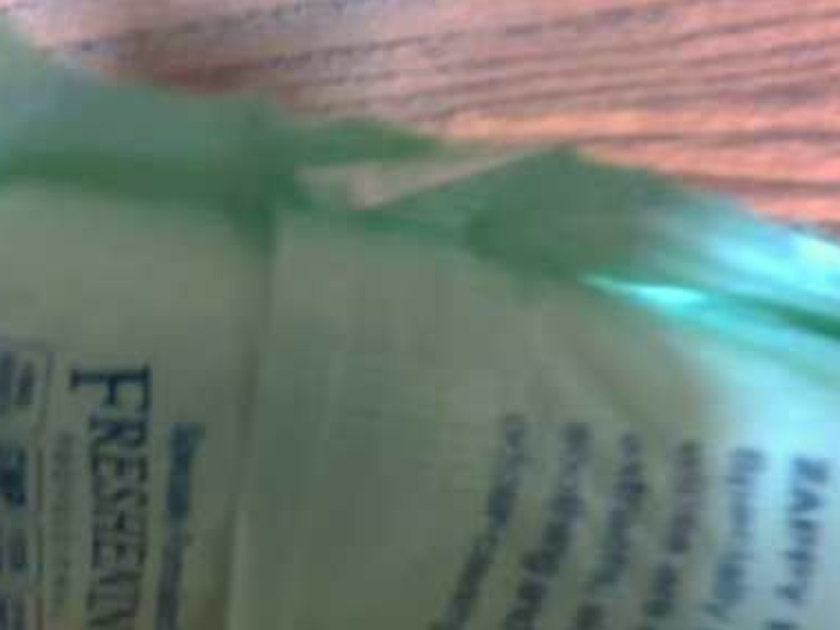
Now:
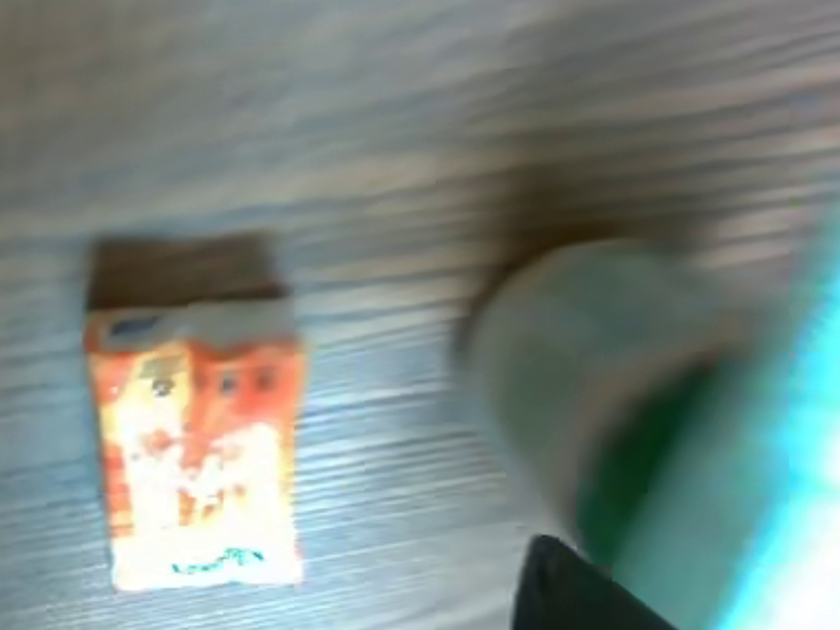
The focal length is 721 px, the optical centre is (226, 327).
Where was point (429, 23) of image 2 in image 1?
out of view
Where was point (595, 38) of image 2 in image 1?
[182, 62]
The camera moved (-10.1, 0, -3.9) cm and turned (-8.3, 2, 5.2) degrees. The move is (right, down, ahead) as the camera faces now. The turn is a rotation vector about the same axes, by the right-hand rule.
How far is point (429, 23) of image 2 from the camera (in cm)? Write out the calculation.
Same point in image 1: out of view, so can't triangulate
Depth by eye ≈ 15.6 cm
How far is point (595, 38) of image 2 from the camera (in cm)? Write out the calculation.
Same point in image 1: (182, 62)
Lens distortion: small
Corrected for the turn = (182, 62) rotated by (8.3, -2, -5.2) degrees = (122, -58)
Parallax in x = 122 - 595 = -473 px
Pixels from centre = 122 - 226 = -104 px
Depth = (focal length × move right - pixels from centre × move ahead) / parallax = (721 × (-10.1) - (-104) × (-3.9)) / (-473) = (-7282.1 - 405.6) / (-473) = -7687.7 / (-473) = 16.3 cm
